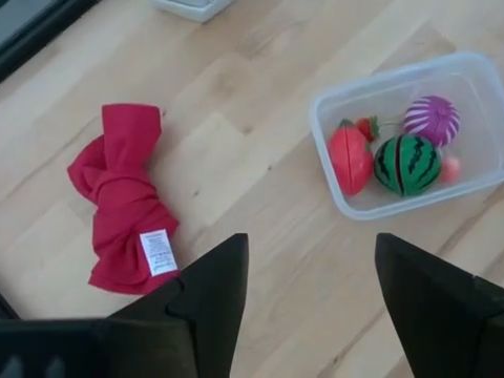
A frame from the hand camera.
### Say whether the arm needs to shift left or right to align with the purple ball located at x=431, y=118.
right

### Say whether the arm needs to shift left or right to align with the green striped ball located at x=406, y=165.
right

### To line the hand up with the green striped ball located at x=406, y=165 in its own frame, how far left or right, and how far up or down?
10 cm right, 3 cm down

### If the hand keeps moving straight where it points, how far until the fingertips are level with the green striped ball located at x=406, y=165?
about 21 cm

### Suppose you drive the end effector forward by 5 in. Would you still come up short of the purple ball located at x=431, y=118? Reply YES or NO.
YES

